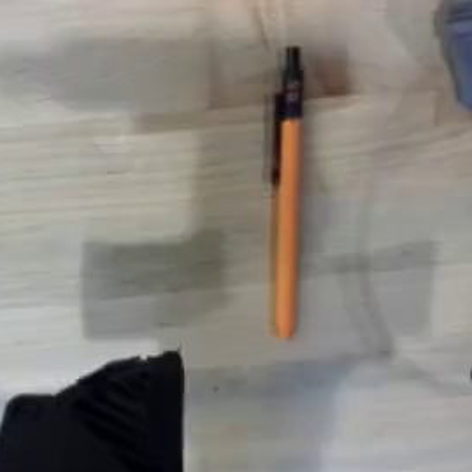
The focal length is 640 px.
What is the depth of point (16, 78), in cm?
31.0
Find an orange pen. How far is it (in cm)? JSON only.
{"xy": [290, 97], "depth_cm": 31.0}
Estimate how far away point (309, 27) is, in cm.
31.1
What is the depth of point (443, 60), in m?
0.32
